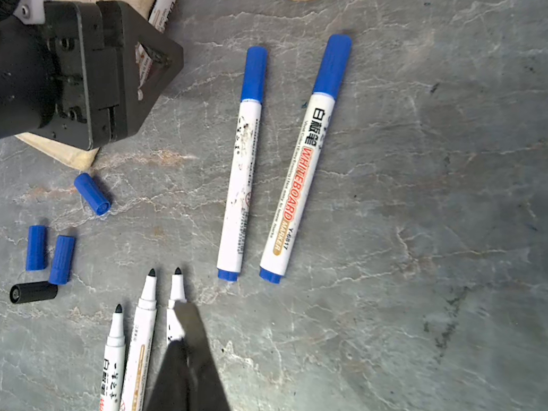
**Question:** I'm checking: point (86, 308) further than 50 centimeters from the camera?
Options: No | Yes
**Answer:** No

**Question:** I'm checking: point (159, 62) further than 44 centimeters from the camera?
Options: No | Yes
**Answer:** No

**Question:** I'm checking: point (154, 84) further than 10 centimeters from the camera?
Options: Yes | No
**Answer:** Yes

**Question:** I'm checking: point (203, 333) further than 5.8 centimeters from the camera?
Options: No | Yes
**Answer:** Yes

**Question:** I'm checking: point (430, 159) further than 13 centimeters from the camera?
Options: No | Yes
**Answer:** Yes

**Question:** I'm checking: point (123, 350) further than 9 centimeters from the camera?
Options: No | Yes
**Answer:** Yes

